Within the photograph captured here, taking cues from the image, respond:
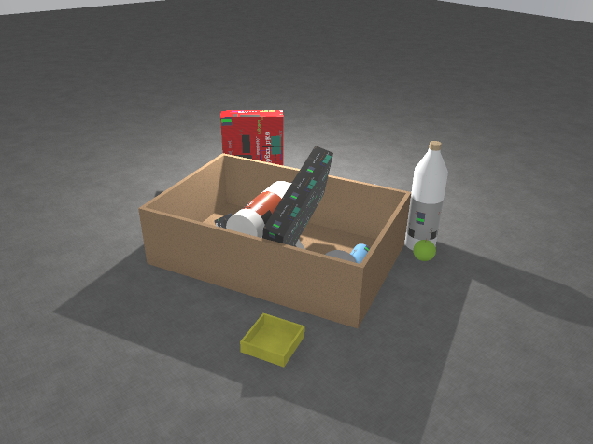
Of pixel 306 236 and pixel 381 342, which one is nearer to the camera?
pixel 381 342

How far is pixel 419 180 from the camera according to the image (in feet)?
4.621

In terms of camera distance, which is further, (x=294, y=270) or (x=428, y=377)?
(x=294, y=270)

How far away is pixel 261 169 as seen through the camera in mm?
1619

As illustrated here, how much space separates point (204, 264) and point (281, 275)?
21.8 cm

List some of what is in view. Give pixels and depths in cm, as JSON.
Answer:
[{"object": "bottle", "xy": [427, 197], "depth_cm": 141.7}, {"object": "tray", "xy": [273, 339], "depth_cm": 118.3}, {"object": "box", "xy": [300, 200], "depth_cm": 128.8}]

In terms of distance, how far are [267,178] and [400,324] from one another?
2.061 feet

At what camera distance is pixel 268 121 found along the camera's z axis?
1648 mm

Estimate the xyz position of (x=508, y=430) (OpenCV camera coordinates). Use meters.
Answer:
(0.393, 0.387, 0.983)

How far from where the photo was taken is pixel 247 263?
4.191 ft

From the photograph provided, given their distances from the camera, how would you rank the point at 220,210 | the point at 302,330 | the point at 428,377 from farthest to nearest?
the point at 220,210
the point at 302,330
the point at 428,377

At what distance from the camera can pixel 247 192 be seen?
1.682 meters

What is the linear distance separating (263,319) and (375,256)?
29.5cm

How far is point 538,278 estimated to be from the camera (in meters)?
1.400

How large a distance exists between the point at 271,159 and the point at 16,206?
0.824 meters

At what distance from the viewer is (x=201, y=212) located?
160.9 centimetres

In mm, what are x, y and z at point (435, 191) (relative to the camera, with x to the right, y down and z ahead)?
(367, -80, 1408)

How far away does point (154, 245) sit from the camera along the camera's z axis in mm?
1393
